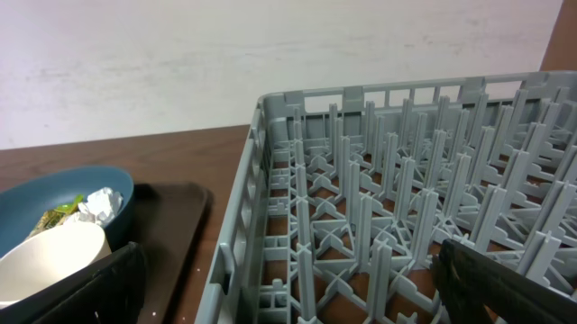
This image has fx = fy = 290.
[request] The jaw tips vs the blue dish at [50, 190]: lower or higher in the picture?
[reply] In the picture, the jaw tips appear lower than the blue dish at [50, 190].
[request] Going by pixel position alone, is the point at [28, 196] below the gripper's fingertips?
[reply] No.
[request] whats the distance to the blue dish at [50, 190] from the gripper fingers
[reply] The blue dish is 435 millimetres away.
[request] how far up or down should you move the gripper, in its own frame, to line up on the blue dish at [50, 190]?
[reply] Go 128 millimetres down.
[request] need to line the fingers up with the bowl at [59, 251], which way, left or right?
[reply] From what I can see, left.
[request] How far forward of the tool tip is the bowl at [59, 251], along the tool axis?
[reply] Roughly 111 millimetres ahead of the tips.
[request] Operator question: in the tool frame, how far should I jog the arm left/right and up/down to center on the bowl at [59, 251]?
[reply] It's 186 millimetres left and 95 millimetres down in the gripper's frame.
